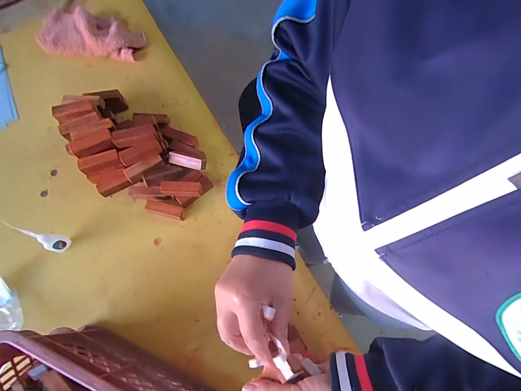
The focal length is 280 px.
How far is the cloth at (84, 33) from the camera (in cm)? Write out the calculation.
Edge pixels: (37, 32), (147, 43)
Physical size ≈ 26.6 cm
Size in the image = sqrt((147 - 37)^2 + (43 - 32)^2) = 111 px
Depth = focal length * physical size / size in the image = 280 * 26.6 / 111 = 67.1 cm
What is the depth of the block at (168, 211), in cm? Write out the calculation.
Edge pixels: (145, 203), (185, 214)
Physical size ≈ 8.3 cm
Size in the image = sqrt((185 - 145)^2 + (214 - 203)^2) = 41 px
Depth = focal length * physical size / size in the image = 280 * 8.3 / 41 = 56.7 cm
